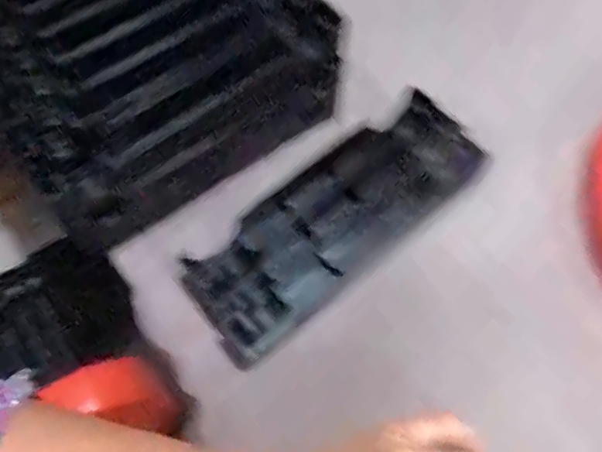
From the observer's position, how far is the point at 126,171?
109.6 cm

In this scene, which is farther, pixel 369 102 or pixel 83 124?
pixel 83 124

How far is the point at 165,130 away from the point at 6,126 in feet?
0.885

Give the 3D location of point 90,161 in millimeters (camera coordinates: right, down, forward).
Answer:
(-387, -119, 1039)

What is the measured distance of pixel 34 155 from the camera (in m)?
0.958

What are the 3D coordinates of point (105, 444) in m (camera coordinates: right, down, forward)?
(-0.091, 0.101, 0.263)

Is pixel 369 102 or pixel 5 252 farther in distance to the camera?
pixel 5 252

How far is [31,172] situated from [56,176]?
47mm

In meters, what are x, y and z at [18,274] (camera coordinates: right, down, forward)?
(-0.333, 0.057, 0.667)

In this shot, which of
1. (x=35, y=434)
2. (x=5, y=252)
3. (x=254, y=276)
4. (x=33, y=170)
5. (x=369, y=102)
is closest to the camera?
(x=35, y=434)

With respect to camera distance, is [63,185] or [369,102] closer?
[369,102]

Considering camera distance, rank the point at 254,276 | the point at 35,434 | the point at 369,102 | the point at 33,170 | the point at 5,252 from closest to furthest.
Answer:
the point at 35,434 → the point at 254,276 → the point at 369,102 → the point at 5,252 → the point at 33,170

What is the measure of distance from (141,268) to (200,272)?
0.036 m

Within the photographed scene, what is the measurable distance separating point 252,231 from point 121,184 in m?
0.836

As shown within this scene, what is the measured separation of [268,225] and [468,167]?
0.441 feet

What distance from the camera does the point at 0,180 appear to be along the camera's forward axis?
96.3 cm

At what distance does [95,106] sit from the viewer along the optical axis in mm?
938

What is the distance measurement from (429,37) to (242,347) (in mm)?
297

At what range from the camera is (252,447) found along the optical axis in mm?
299

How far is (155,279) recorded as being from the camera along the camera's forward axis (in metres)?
0.341

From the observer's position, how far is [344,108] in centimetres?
39.2

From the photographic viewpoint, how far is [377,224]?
0.362m

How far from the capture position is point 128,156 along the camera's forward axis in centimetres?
107.3
